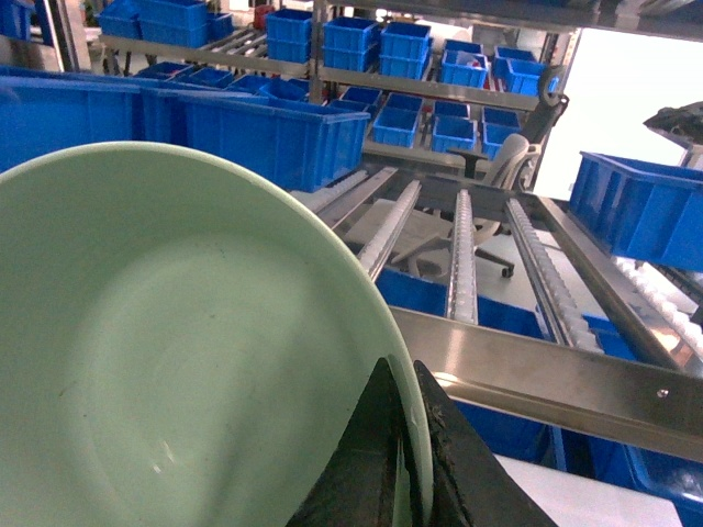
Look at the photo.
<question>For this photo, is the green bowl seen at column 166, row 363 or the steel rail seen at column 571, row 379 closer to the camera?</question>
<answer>the green bowl</answer>
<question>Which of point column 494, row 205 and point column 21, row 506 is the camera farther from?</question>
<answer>point column 494, row 205</answer>
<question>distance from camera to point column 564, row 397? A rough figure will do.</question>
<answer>486 millimetres</answer>
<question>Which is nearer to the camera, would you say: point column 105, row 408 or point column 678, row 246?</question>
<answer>point column 105, row 408</answer>
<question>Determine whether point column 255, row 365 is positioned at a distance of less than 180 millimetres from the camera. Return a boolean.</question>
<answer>true</answer>
